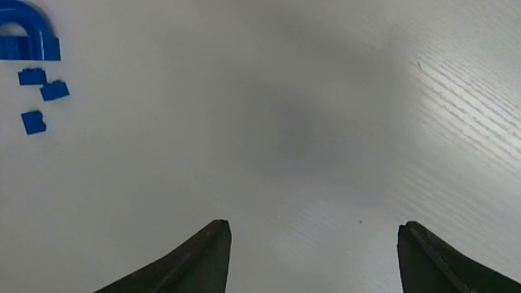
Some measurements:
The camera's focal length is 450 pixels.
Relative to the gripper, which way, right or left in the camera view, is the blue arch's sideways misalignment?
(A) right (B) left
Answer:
B
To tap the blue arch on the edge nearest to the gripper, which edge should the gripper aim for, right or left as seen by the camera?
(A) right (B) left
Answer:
A
